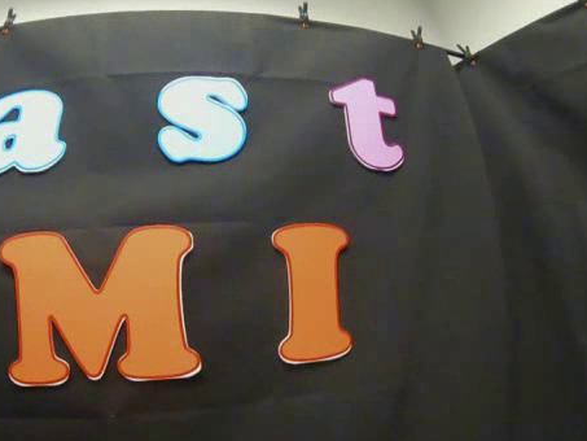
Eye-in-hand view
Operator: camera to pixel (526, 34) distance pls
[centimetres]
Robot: about 104.4cm
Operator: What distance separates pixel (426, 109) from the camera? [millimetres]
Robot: about 1207mm
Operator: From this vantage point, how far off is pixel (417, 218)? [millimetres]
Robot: about 1117mm
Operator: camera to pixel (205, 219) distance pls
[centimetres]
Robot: about 91.2cm
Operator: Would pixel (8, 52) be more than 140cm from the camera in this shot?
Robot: no
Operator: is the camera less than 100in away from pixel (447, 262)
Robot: yes
